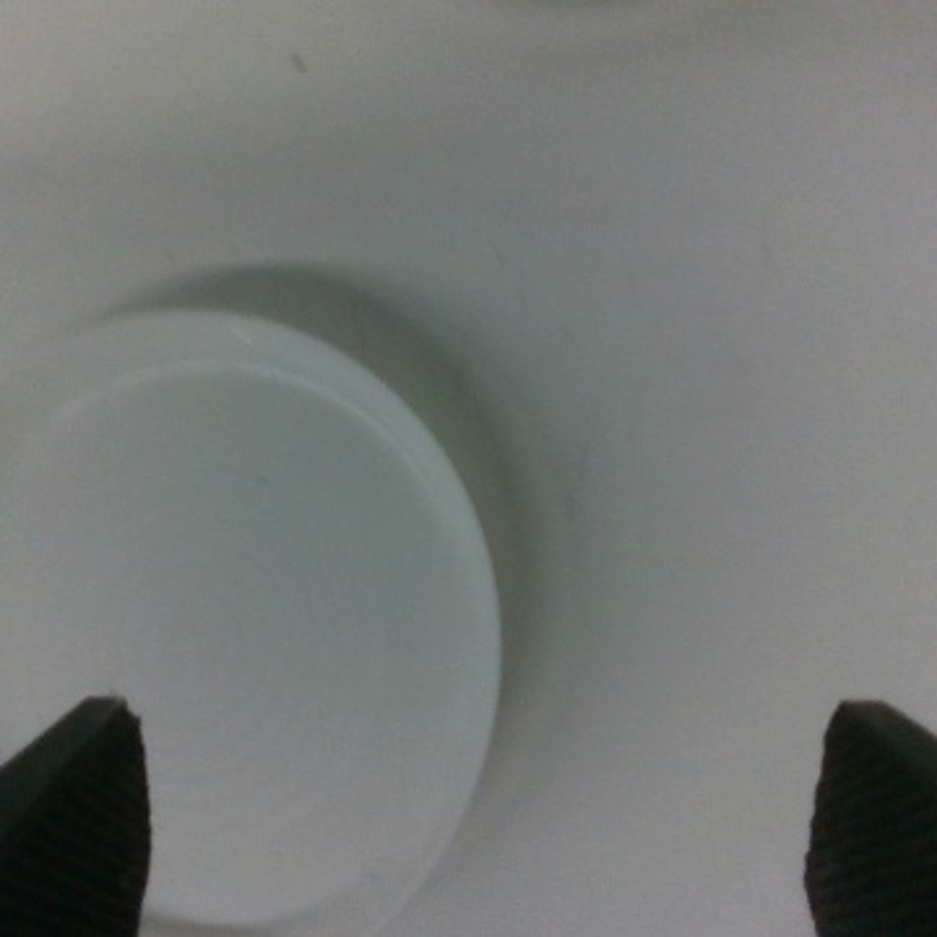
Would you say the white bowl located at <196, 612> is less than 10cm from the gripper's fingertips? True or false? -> False.
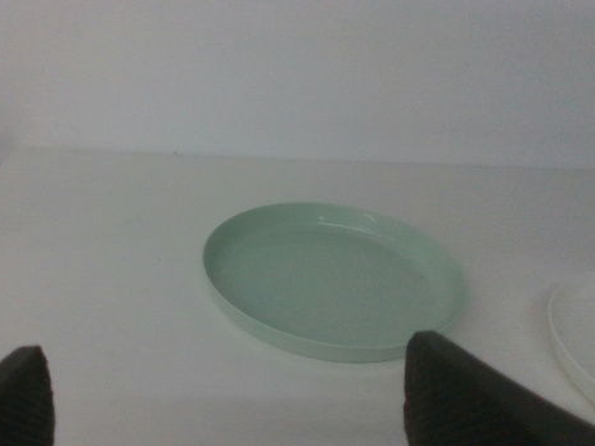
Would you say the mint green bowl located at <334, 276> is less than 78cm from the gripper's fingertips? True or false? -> True.
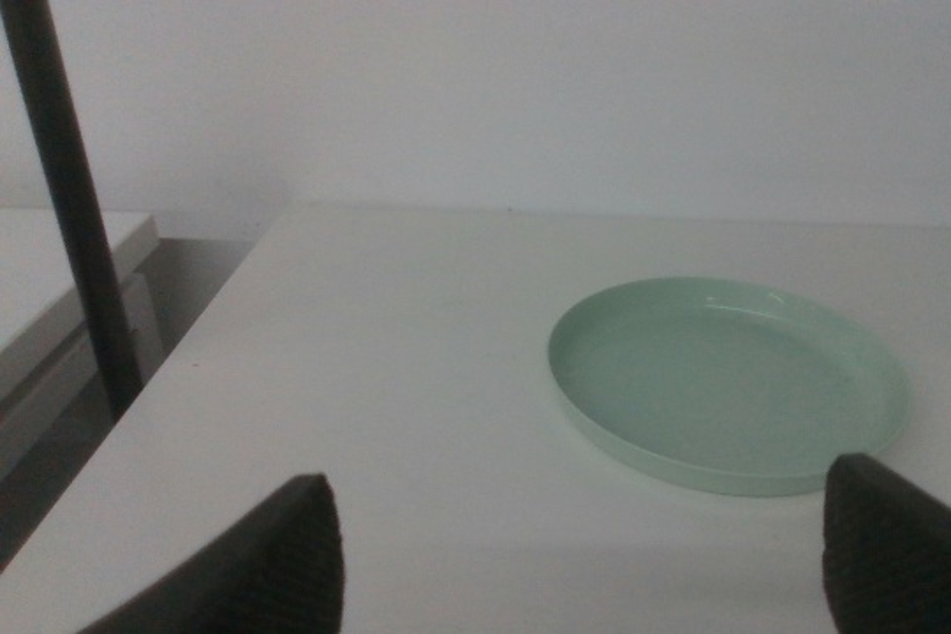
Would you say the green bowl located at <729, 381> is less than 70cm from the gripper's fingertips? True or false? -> True.
